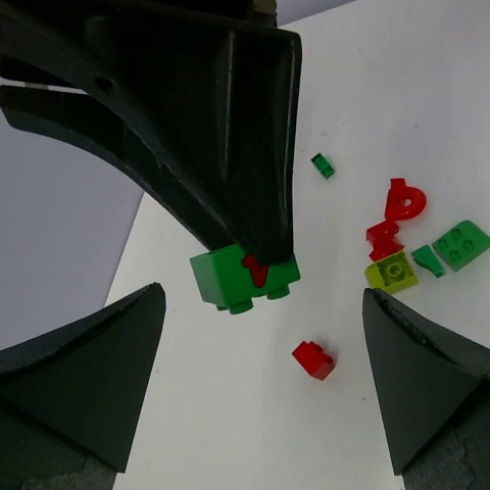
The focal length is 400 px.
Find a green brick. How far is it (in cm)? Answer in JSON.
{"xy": [464, 242], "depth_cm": 37.7}
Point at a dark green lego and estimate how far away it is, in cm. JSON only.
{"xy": [424, 255], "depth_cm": 39.6}
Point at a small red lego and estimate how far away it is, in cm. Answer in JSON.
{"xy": [316, 362], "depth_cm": 38.4}
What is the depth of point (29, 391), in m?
0.072
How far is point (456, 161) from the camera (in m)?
0.438
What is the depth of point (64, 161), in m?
0.566
